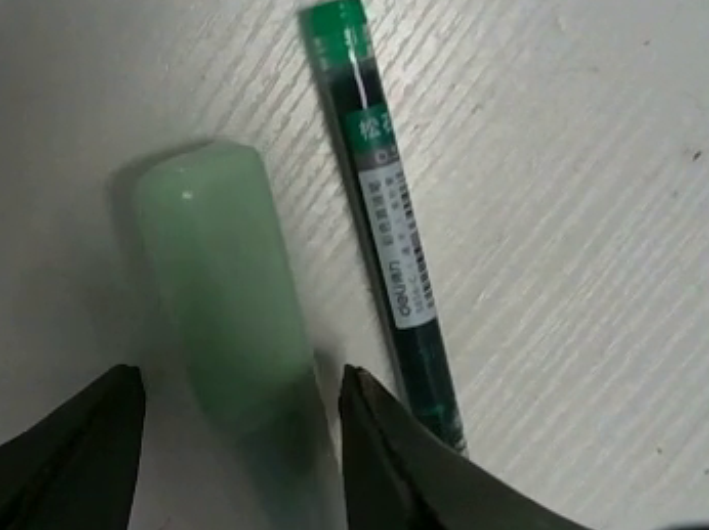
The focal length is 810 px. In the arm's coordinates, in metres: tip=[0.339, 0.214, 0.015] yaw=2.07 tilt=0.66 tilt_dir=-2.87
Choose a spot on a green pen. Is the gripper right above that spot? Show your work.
Green pen: pixel (339, 23)
Going straight down, the gripper lands at: (239, 385)
Error right in the image ≈ 0.017 m
Error up in the image ≈ 0.064 m
Image right, in the arm's axes = (cos(yaw), sin(yaw)) = (cos(2.07), sin(2.07)) = (-0.479, 0.878)
Image up, in the arm's axes = (-sin(yaw), cos(yaw)) = (-0.878, -0.479)
Move = error right · image right + error up · image up = 0.017 · (-0.479, 0.878) + 0.064 · (-0.878, -0.479) = (-0.064, -0.016) m
New position = tip + move = (0.339, 0.214) + (-0.064, -0.016) = (0.275, 0.198) m
Distance to move = √((-0.064)² + (-0.016)²) = 0.066 m
Lined up (within 0.02 m)? 0.066 ≥ 0.02, so no
